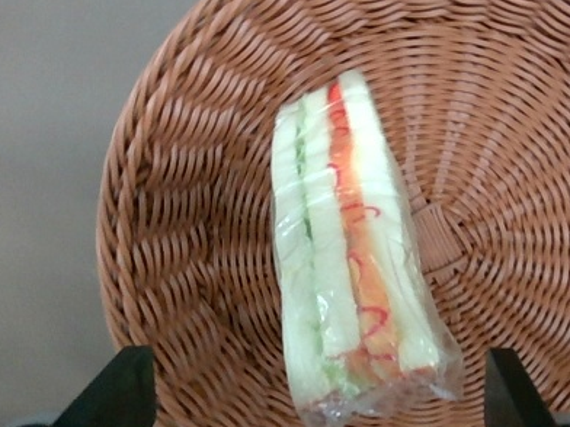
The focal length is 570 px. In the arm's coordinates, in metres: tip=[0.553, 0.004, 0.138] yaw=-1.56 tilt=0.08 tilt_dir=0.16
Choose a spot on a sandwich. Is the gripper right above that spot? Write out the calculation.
Sandwich: at (351, 256)
Spot straight below the gripper: (329, 332)
Gap right in the picture ≈ 0.007 m
Gap up in the picture ≈ 0.022 m
Picture right, in the arm's axes = (cos(yaw), sin(yaw)) = (cos(-1.56), sin(-1.56)) = (0.011, -1.000)
Picture up, in the arm's axes = (-sin(yaw), cos(yaw)) = (1.000, 0.011)
Move = gap right × picture right + gap up × picture up = 0.007 × (0.011, -1.000) + 0.022 × (1.000, 0.011) = (0.022, -0.007) m
New position = tip + move = (0.553, 0.004) + (0.022, -0.007) = (0.575, -0.003) m
Distance to move = √(0.022² + (-0.007)²) = 0.023 m
Lined up (within 0.02 m)? 0.023 ≥ 0.02, so no
